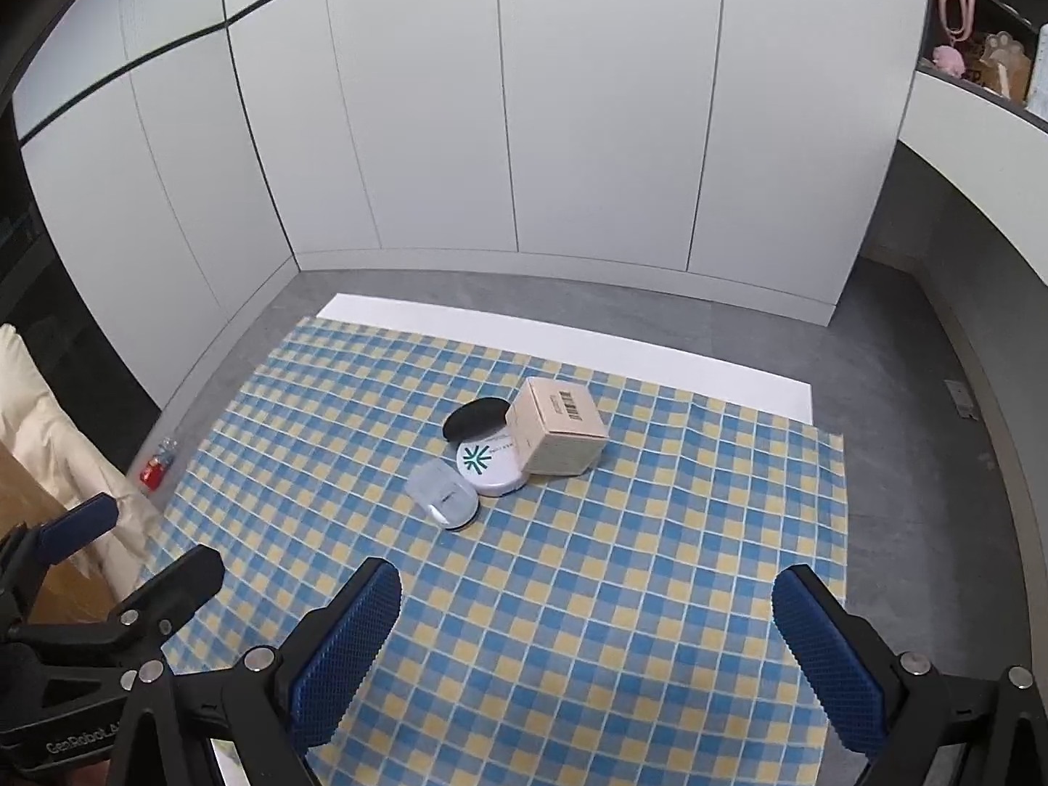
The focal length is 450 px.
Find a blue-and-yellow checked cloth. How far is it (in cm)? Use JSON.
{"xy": [586, 717], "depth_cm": 22.8}
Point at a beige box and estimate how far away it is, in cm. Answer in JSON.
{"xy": [558, 429], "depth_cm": 27.9}
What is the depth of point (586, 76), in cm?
73.6
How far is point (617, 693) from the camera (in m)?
0.237
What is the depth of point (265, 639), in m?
0.241
